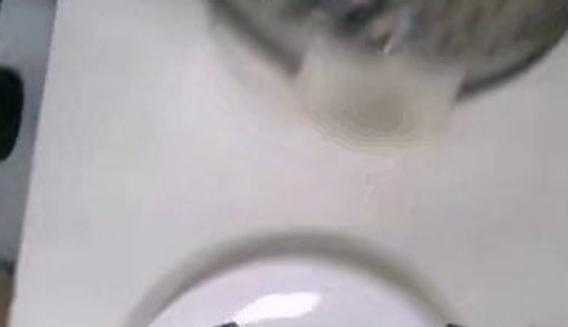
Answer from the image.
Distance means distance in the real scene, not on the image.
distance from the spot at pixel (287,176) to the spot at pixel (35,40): 77.4 centimeters.
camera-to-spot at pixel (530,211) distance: 47.6 centimeters.
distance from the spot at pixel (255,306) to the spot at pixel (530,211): 25.8 centimeters.
